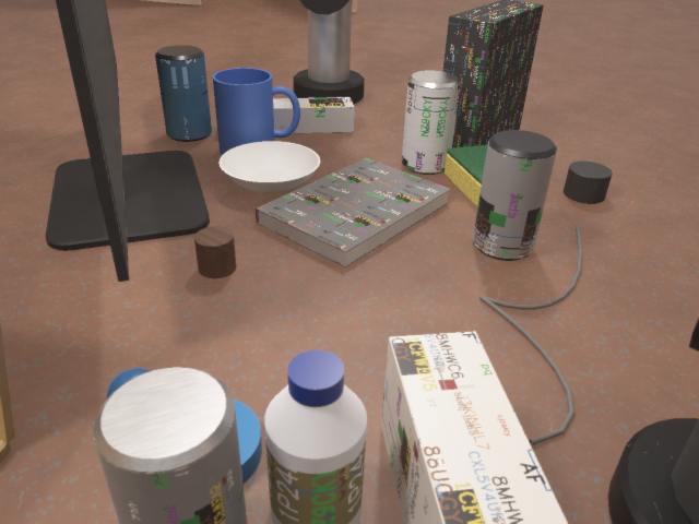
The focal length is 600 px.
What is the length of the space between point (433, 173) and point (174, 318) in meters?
0.412

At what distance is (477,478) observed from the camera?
306mm

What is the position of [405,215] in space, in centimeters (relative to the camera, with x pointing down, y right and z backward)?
(-5.2, 6.3, -67.4)

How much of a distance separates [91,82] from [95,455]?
0.820ft

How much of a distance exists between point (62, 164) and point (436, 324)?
1.764 feet

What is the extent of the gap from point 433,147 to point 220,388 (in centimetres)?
55.3

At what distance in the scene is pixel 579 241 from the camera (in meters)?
0.666

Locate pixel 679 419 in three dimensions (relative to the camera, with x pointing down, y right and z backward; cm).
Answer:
(10.7, 22.5, -41.1)

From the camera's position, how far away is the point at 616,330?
0.545 metres

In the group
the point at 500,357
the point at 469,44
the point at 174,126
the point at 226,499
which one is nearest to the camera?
the point at 226,499

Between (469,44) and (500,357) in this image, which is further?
(469,44)

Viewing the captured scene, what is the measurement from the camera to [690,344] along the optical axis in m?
0.303

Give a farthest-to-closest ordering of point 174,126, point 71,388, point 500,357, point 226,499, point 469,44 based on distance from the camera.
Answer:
point 174,126 → point 469,44 → point 500,357 → point 71,388 → point 226,499

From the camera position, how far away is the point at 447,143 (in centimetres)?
79.0

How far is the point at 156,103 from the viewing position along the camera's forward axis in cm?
101.4

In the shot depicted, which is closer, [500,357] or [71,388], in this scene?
[71,388]

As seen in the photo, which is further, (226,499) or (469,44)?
(469,44)

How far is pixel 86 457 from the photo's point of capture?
41.3 cm

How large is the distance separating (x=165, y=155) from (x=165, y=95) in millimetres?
96

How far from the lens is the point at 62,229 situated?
643 millimetres

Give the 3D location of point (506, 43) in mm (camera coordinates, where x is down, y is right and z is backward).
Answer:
(-285, 204, -788)

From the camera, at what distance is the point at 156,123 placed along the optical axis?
93.5 cm

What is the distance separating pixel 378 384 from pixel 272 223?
0.858 ft
